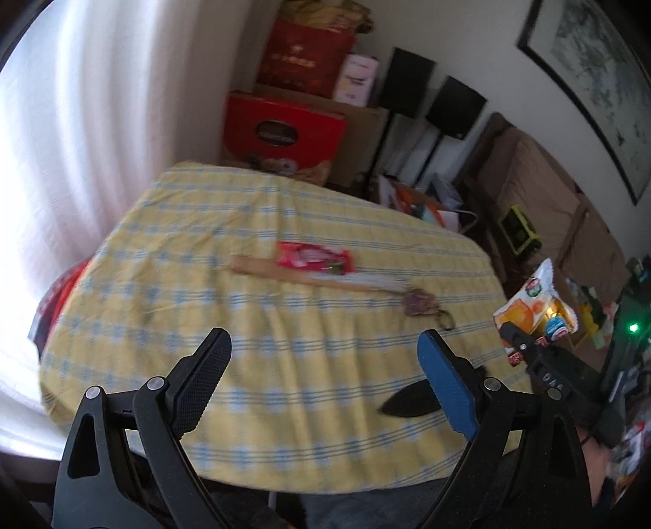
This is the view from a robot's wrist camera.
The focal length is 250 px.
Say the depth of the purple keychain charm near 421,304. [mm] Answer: Maybe 275 millimeters.
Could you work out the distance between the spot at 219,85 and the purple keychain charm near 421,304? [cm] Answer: Around 52.8 centimeters.
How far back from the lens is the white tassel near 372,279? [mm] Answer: Depth: 280 millimeters.
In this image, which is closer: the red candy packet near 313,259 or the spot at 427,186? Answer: The red candy packet near 313,259 is nearer.
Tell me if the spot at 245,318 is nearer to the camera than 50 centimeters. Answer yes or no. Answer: Yes.
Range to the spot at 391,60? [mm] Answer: Looks like 557 millimeters.
